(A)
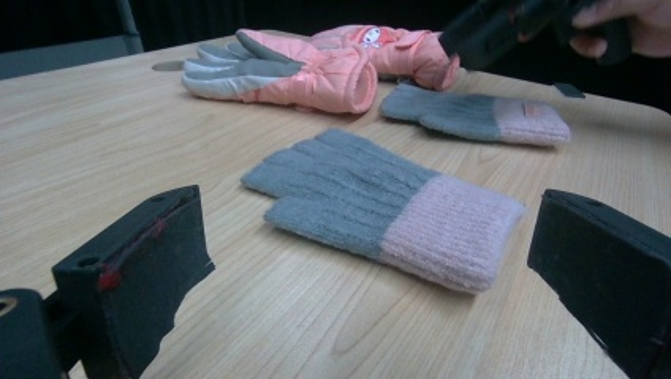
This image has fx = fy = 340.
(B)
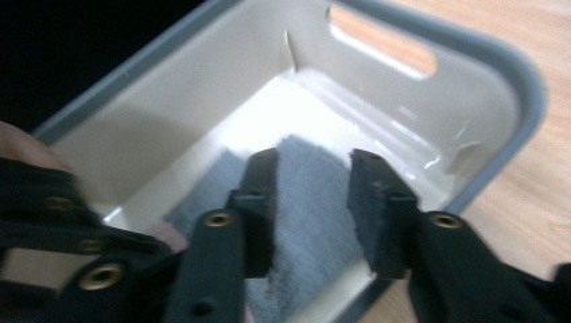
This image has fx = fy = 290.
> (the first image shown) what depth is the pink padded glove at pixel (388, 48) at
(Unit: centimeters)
38.1 cm.
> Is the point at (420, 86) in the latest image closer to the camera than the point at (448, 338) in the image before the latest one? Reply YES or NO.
NO.
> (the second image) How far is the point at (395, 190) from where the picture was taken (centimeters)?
7.5 cm.
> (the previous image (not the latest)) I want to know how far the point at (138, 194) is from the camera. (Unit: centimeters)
21.3 cm.
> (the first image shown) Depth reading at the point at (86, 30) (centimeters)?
139.1 cm.
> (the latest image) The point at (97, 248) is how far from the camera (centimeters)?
10.2 cm.
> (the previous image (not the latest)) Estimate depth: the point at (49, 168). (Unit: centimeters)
23.5 cm.
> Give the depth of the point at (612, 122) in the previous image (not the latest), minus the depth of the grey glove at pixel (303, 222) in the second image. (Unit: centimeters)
13.1 cm.
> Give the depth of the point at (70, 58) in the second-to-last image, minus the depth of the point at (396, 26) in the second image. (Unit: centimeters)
118.9 cm.
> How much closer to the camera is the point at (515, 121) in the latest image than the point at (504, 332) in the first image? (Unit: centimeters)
2.3 cm.
